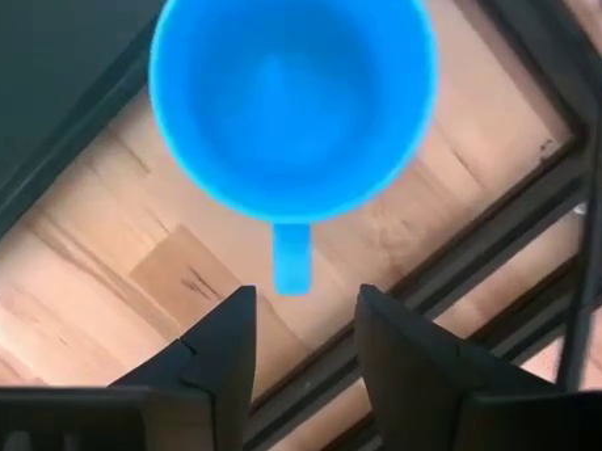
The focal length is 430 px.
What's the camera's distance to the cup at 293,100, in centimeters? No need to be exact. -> 20cm
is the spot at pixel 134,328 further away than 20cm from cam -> yes
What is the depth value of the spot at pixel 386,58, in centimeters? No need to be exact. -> 16cm
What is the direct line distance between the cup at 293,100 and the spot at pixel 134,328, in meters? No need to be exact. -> 0.15m
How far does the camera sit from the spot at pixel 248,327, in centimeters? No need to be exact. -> 8cm
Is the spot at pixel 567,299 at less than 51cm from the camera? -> yes
